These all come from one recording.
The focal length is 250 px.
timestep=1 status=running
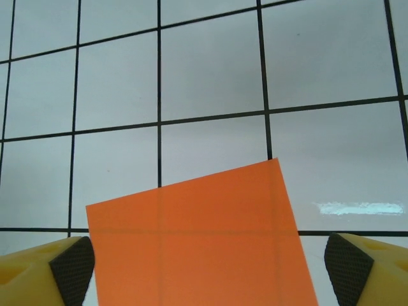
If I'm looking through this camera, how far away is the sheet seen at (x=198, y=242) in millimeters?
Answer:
It's roughly 215 millimeters from the lens.
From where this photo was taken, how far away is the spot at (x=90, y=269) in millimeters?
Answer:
Estimated at 92 millimeters.
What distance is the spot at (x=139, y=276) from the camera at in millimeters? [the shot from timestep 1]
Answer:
Close to 225 millimeters.
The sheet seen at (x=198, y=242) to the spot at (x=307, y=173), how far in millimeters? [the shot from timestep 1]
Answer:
Around 107 millimeters.
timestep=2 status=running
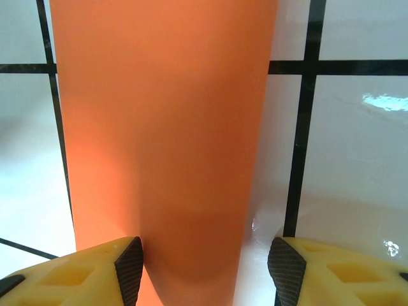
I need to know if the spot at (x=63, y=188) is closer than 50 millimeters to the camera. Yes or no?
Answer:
no
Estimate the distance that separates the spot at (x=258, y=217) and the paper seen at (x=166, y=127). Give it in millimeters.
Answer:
Roughly 45 millimeters.
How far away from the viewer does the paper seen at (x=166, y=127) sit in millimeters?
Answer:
I'd say 87 millimeters.
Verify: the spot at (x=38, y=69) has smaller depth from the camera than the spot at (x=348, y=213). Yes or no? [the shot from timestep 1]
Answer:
no
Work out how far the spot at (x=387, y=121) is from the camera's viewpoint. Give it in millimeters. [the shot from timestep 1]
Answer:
It's 190 millimeters away.
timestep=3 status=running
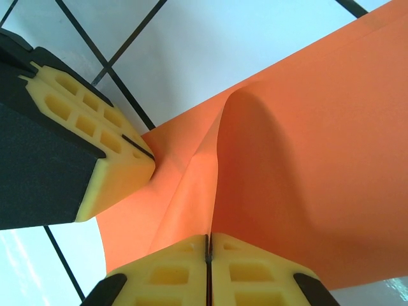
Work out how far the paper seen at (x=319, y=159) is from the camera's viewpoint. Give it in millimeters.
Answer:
100 millimeters from the camera.
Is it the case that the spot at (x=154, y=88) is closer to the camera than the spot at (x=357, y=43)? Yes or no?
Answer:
no
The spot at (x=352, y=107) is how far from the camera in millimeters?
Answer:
That's 97 millimeters.
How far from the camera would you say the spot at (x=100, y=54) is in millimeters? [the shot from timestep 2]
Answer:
Its depth is about 90 millimeters.
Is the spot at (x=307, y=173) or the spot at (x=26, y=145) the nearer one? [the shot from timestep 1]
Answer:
Looks like the spot at (x=307, y=173).
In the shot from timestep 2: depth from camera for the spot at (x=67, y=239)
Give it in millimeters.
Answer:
That's 131 millimeters.
